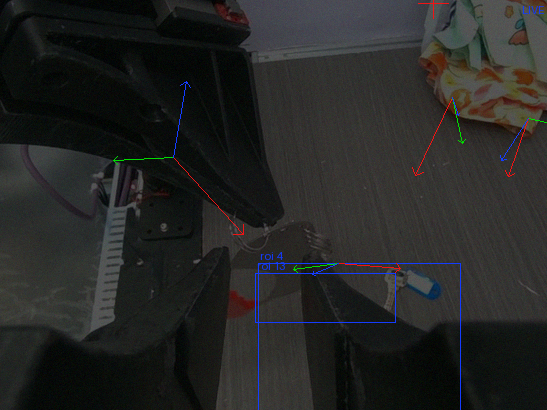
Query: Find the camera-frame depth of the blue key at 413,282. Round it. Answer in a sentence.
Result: It's roughly 18 inches from the lens.
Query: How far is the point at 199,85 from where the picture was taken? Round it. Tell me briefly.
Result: 7 inches from the camera.
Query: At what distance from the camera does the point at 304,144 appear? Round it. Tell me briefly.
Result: Somewhere near 23 inches.
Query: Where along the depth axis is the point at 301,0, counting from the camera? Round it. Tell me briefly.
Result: Around 27 inches.
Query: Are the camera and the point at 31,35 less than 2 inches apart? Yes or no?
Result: No.
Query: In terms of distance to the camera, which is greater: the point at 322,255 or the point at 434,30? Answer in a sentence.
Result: The point at 434,30 is the farther one.
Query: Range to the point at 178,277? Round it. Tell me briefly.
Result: About 19 inches from the camera.
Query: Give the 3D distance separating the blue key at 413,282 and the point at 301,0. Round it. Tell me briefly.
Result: Best guess: 20 inches.
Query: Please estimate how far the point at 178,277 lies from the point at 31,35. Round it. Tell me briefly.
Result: Estimated: 16 inches.
